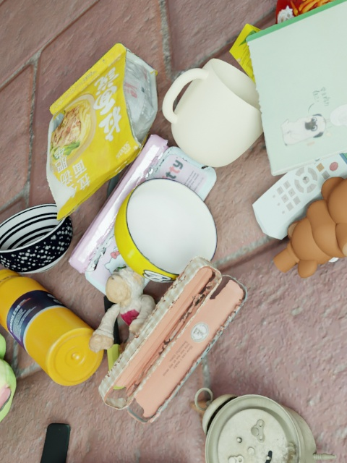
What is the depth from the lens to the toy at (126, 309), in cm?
75.2
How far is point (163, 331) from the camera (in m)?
0.669
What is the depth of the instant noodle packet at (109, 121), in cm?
90.3
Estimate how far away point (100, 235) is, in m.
0.787
